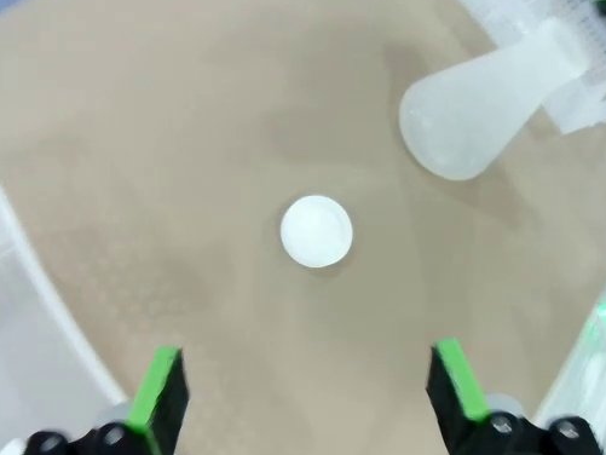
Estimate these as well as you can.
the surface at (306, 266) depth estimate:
32 centimetres
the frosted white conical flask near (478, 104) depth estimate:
32 centimetres
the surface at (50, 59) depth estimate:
29 centimetres
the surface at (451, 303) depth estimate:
36 centimetres
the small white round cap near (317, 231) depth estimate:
32 centimetres
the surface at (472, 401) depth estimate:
10 centimetres
